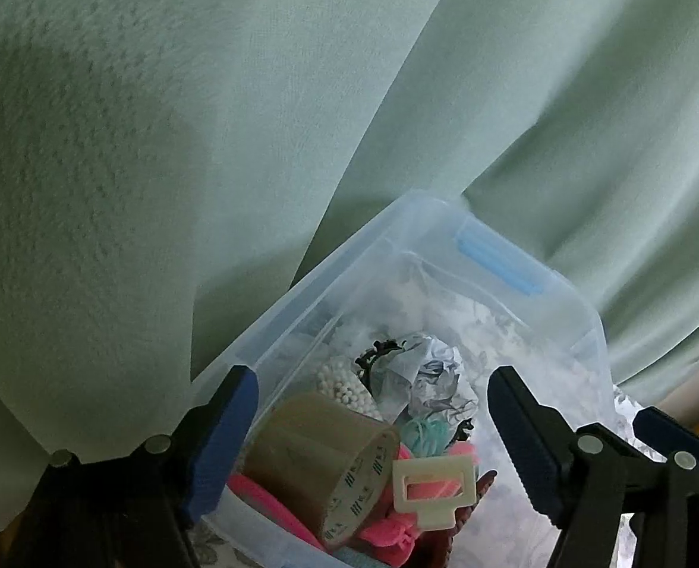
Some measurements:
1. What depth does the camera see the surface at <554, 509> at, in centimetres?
5.6 cm
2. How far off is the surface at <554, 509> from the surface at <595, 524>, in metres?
0.014 m
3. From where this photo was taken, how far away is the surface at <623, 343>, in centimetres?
39.5 cm
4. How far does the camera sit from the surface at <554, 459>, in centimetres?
6.3 cm
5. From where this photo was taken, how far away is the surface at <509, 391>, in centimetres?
9.1 cm
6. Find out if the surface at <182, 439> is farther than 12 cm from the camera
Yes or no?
No
